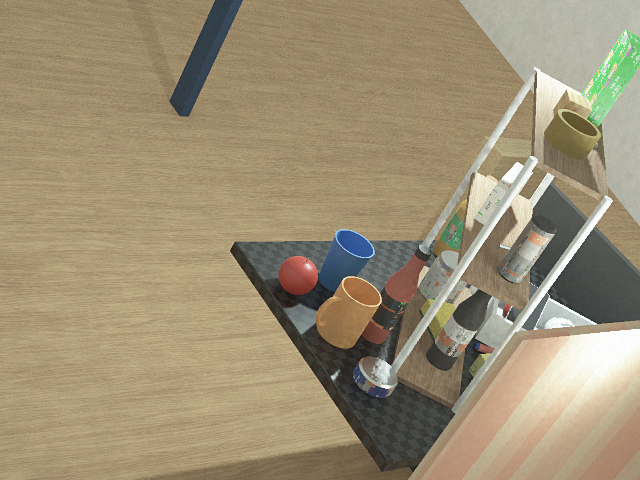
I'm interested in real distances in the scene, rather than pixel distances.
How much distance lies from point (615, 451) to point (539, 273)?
61.5 centimetres

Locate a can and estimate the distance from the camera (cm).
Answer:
[375,377], 219.5 cm

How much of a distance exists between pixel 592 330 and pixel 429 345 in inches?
20.14

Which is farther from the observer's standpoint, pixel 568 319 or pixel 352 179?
pixel 352 179

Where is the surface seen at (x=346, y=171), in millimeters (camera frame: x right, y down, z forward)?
(105, -271, 4556)

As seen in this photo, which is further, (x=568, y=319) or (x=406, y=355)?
(x=568, y=319)

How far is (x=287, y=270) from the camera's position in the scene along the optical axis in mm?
2315

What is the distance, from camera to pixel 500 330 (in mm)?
2518

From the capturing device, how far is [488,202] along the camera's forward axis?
2323 millimetres

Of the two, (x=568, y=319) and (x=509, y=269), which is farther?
(x=568, y=319)

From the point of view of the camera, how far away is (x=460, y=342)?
91.35 inches

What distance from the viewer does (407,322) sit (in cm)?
244.5

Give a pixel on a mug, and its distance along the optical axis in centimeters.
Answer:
[347,312], 223.7 centimeters

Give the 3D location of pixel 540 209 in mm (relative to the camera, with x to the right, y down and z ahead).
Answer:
(563, -78, 2935)

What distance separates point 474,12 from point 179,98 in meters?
3.060

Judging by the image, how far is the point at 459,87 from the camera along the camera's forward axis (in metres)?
5.850

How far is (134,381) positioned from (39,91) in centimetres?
137.5

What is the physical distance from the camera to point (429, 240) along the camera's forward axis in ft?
8.619

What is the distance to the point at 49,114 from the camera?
153.44 inches
